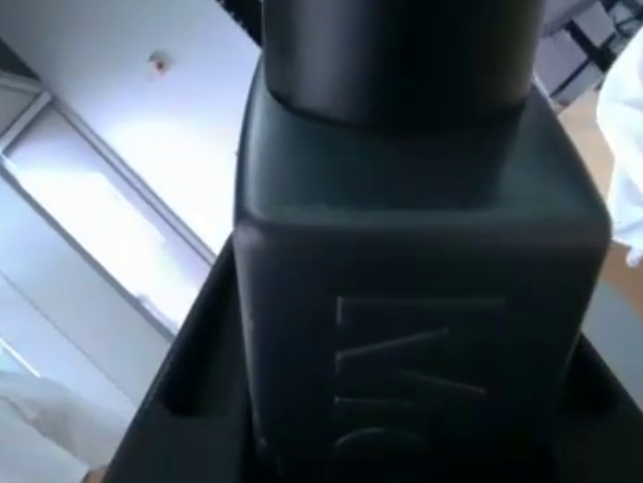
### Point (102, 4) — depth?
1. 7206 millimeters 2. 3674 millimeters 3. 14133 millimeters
2

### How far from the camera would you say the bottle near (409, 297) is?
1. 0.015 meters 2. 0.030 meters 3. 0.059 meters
3

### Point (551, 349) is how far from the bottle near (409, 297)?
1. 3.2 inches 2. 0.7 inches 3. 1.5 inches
2

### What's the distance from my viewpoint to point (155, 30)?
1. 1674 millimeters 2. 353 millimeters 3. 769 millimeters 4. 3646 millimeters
4

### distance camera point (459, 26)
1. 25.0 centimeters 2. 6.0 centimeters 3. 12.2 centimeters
2

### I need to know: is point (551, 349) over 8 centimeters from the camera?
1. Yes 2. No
2

